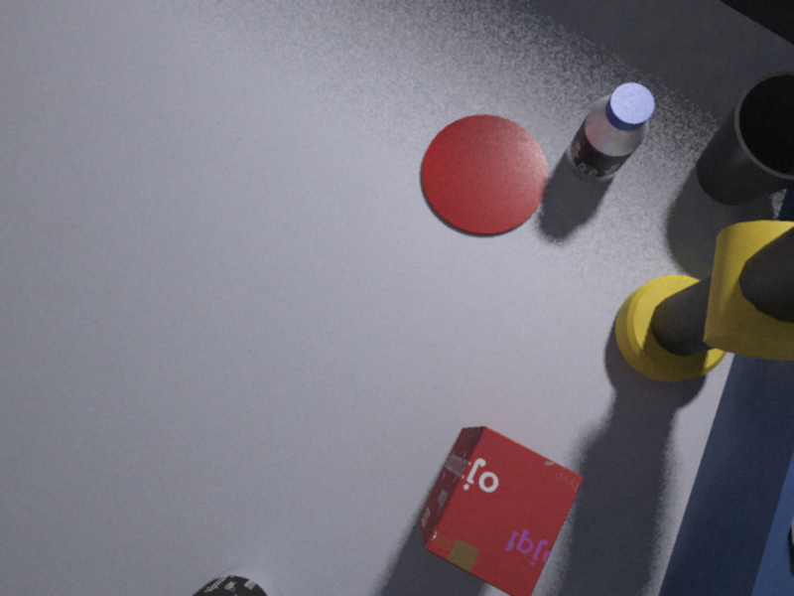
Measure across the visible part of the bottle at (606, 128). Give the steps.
True size ≈ 4.2 cm
Edges: (587, 114), (634, 150)
Size in the image = √((634 − 587)² + (150 − 114)²) = 59 px
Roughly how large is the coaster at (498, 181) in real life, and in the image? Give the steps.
True size ≈ 10.0 cm
Edges: (429, 147), (539, 202)
Size in the image = √((539 − 429)² + (202 − 147)²) = 123 px
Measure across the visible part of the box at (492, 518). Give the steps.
True size ≈ 7.5 cm
Edges: (467, 572), (527, 448)
Size in the image = √((527 − 467)² + (572 − 448)²) = 138 px
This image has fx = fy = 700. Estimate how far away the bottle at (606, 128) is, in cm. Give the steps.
Distance from the camera = focal length × true size / size in the image = 700 × 4.2 / 59 = 49.8 cm
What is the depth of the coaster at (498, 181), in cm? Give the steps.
Distance from the camera = focal length × true size / size in the image = 700 × 10.0 / 123 = 56.9 cm
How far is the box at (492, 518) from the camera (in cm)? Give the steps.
Distance from the camera = focal length × true size / size in the image = 700 × 7.5 / 138 = 38.0 cm
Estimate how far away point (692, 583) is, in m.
0.470
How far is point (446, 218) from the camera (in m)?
0.562
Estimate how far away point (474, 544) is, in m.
0.386
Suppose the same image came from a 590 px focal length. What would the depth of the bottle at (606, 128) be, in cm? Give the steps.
Distance from the camera = focal length × true size / size in the image = 590 × 4.2 / 59 = 42.0 cm
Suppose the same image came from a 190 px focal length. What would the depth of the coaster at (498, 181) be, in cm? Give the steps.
Distance from the camera = focal length × true size / size in the image = 190 × 10.0 / 123 = 15.4 cm
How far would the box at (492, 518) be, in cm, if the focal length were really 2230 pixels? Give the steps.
Distance from the camera = focal length × true size / size in the image = 2230 × 7.5 / 138 = 121.2 cm
